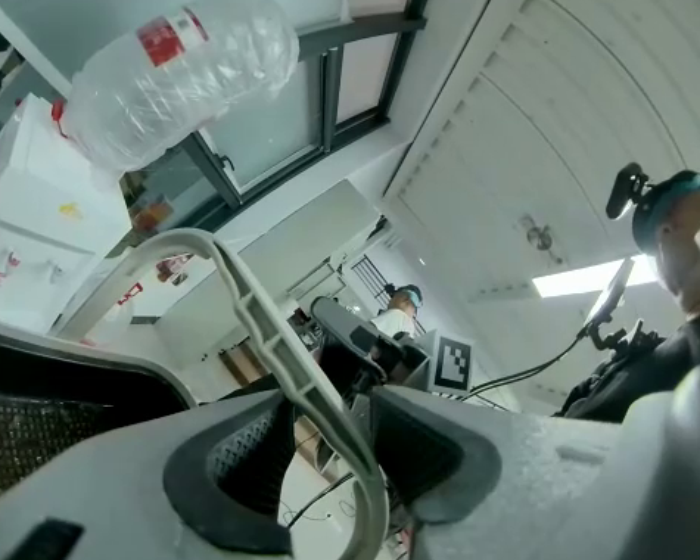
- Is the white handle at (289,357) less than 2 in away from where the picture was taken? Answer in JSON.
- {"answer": false}
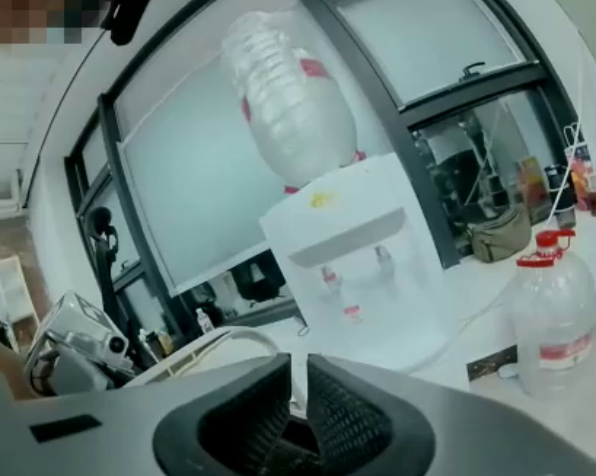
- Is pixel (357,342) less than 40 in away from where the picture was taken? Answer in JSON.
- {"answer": true}
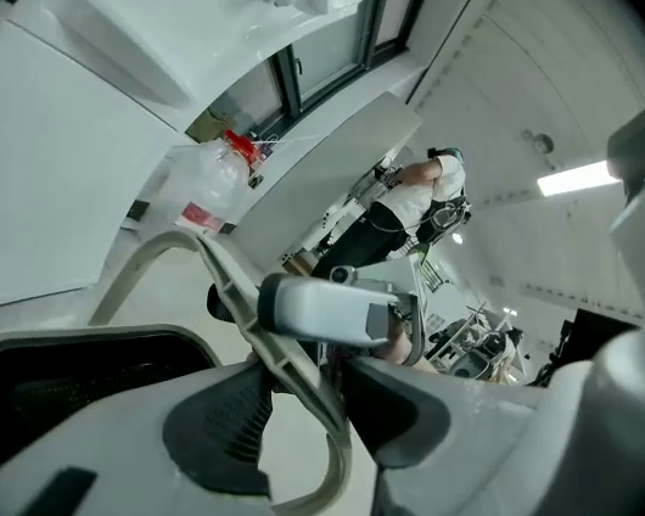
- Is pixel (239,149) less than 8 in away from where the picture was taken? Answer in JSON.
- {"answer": false}
